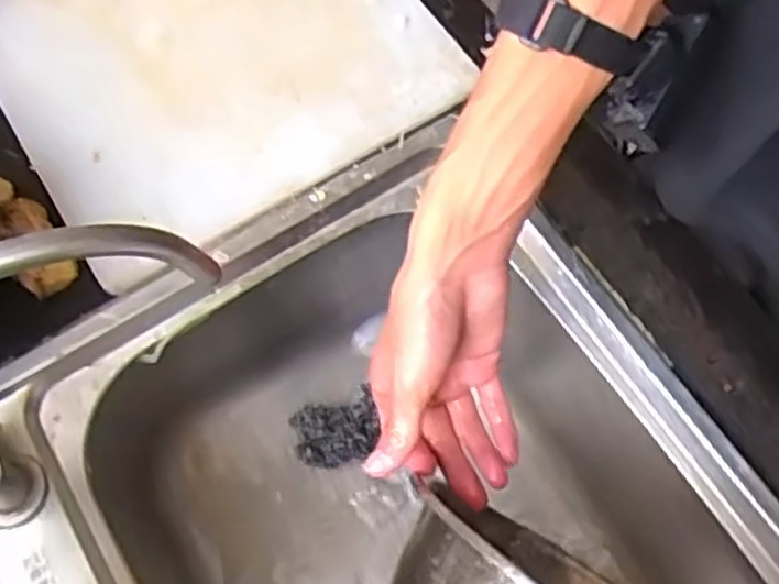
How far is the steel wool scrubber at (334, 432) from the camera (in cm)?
66.7
